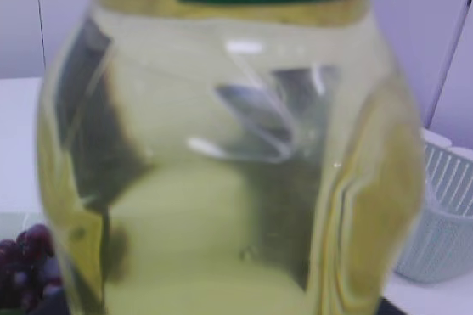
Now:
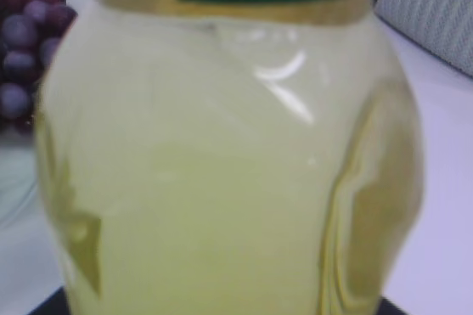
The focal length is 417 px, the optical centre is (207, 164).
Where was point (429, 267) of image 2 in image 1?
out of view
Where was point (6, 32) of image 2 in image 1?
[46, 268]
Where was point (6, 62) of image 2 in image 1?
[45, 293]
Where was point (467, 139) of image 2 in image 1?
out of view
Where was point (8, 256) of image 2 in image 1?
out of view
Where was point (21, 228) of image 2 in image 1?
out of view
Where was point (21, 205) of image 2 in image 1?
out of view
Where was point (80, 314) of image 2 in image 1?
on the gripper
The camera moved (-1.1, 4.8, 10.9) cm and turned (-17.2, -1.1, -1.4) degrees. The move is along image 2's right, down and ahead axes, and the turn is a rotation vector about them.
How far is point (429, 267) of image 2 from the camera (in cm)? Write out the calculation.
Match in image 1: out of view, so can't triangulate
Depth by eye ≈ 20.4 cm
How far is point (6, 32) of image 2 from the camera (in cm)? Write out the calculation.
Match in image 1: (46, 268)
Lens distortion: small
Without the rotation = (46, 268) rotated by (17.2, 1.1, 1.4) degrees = (58, 137)
Disparity in y = 137 − 32 = 105 px
Pixels from centre = 137 − 164 = -27 px
Depth = (focal length × move down − pixels from centre × move ahead) / disparity = (417 × 4.8 − (-27) × 10.9) / 105 = (2001.6 − (-294.3)) / 105 = 2295.9 / 105 = 21.9 cm
